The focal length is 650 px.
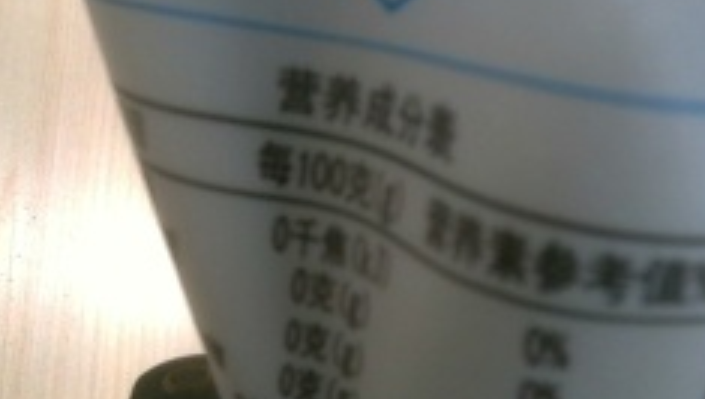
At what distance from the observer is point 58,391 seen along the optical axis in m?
0.226

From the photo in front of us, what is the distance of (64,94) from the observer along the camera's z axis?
225 millimetres

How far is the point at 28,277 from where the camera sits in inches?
8.21

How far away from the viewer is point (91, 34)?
23.8 centimetres

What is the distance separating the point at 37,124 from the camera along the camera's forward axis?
21.1cm

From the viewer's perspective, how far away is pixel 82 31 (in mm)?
233

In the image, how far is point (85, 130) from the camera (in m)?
0.238

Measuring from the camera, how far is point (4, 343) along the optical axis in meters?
0.199

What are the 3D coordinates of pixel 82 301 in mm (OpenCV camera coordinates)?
(-94, 36, 238)

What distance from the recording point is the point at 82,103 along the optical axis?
9.25 inches
